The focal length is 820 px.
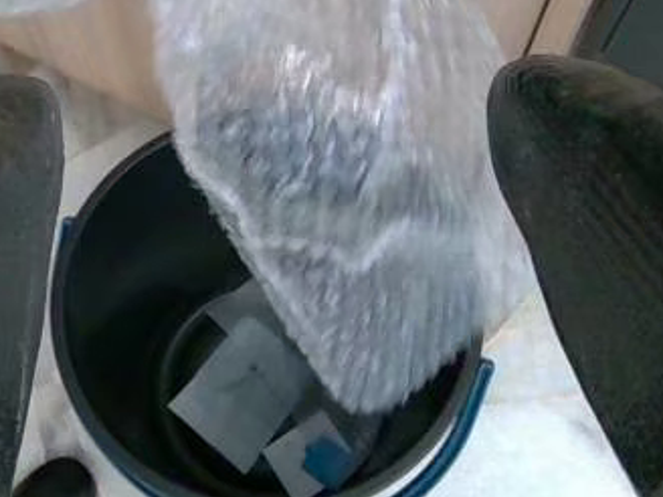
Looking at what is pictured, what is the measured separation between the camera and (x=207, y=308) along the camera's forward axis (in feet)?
2.496

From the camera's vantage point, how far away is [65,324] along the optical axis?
541 millimetres

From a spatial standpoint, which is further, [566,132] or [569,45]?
[569,45]

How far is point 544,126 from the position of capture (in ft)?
0.289

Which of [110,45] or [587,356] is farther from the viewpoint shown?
[110,45]

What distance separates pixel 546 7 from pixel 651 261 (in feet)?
1.348

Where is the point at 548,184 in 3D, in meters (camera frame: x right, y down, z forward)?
(0.022, -0.007, 0.088)

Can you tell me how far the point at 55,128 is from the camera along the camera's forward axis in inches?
3.57

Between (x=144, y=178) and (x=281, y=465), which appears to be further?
(x=281, y=465)

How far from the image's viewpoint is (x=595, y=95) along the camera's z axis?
0.084 m

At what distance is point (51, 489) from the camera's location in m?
0.702

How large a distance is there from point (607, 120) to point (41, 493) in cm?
70.9

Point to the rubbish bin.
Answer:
(423, 467)

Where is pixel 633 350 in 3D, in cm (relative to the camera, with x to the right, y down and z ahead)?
(2.6, 0.9, 7.8)

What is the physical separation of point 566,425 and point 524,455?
0.050 metres

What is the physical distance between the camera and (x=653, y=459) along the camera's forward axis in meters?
0.078

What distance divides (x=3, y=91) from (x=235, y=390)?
0.685m

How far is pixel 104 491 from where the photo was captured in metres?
0.790
